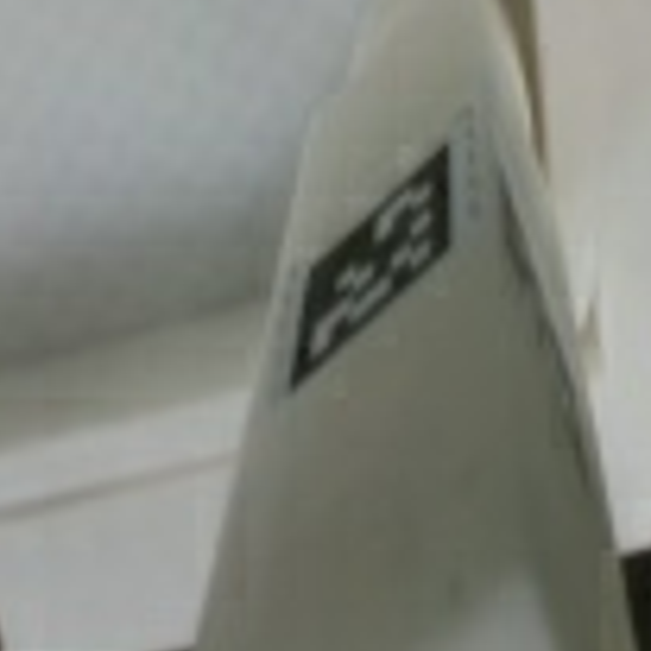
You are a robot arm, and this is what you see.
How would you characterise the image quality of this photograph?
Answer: Blurry and low in resolution.
Is the spot at (268, 502) less than 7.9 inches from the camera?
Answer: yes
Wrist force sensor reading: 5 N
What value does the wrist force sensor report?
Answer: 5 N
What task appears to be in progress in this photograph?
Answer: The robot appears to be handling or inspecting a pale part up close, although the exact task is unclear.
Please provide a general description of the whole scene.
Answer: A pale, tapering object bearing a black and white square-patterned marker occupies the centre of the view. Plain whitish and grey surfaces lie behind it, and a small dark area is visible at the lower right edge.
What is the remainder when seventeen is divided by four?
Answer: The remainder is one.
